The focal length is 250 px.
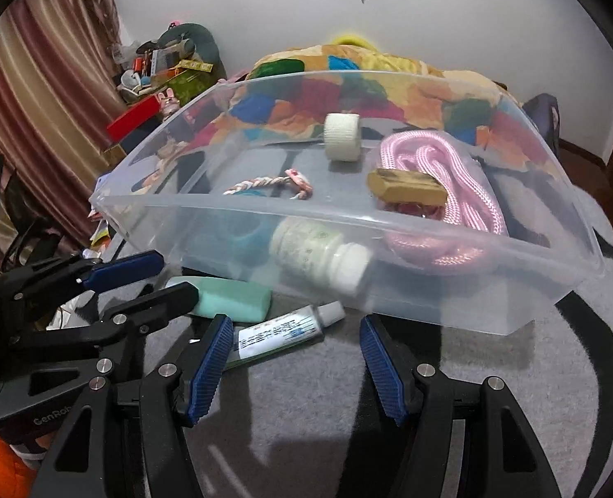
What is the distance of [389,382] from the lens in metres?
0.074

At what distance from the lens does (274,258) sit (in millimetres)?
107

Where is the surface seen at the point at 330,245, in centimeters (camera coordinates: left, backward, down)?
(-0.8, -8.4, -0.1)

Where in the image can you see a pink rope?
(464, 177)

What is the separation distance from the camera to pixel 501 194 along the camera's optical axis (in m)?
0.151

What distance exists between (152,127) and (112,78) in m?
0.970

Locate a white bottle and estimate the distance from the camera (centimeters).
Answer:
[320, 252], 9.0 centimeters

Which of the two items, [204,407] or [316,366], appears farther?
[316,366]

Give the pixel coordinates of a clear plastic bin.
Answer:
(537, 281)

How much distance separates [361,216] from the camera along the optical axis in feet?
0.226

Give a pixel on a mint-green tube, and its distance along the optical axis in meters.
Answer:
[233, 301], 0.130 meters

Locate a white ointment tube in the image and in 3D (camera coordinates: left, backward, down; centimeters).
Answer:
(282,332), at (1.1, -11.5, 3.9)

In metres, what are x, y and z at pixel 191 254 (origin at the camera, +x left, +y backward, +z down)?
(0.065, -0.134, 0.003)

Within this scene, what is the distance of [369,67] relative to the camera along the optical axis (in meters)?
0.581

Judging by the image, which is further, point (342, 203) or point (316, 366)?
point (342, 203)

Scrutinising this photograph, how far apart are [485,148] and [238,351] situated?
22.9 centimetres

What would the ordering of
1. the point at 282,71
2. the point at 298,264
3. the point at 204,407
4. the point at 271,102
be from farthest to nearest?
the point at 282,71
the point at 271,102
the point at 298,264
the point at 204,407

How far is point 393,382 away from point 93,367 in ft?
0.348

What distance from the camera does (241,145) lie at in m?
0.241

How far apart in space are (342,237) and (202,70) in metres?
1.774

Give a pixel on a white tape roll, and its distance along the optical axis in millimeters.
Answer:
(342, 136), 171 millimeters

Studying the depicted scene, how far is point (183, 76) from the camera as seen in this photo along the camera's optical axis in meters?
1.173

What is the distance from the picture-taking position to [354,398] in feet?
0.328
